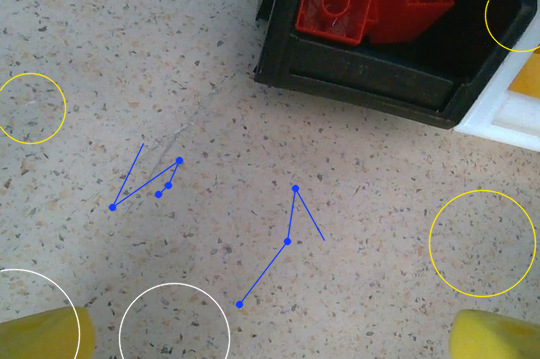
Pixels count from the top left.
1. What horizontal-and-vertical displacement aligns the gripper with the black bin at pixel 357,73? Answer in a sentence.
For a straight-on approach to the black bin at pixel 357,73, shift the end effector 44mm to the right and 44mm up.
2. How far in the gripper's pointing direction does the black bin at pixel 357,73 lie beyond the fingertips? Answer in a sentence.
Projected onto the approach axis, the distance from the fingertips to the black bin at pixel 357,73 comes to 126mm.
